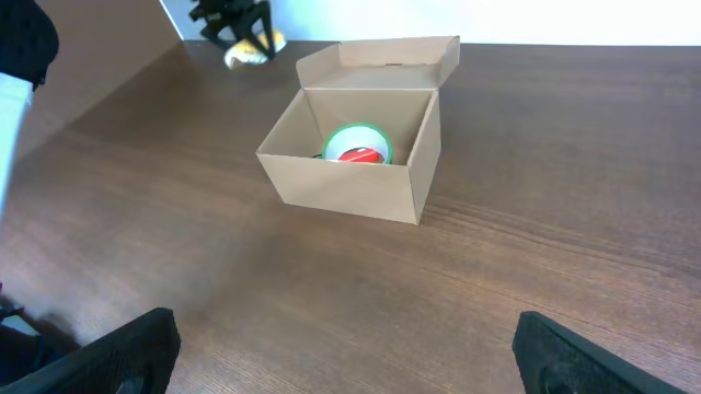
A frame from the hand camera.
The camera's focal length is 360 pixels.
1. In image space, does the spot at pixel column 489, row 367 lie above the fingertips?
No.
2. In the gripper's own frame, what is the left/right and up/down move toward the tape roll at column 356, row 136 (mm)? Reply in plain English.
The gripper should go 9 millimeters right and 52 millimeters down.
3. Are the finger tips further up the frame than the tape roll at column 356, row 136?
No.
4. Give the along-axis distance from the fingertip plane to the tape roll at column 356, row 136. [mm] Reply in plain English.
That'd be 386 millimeters.
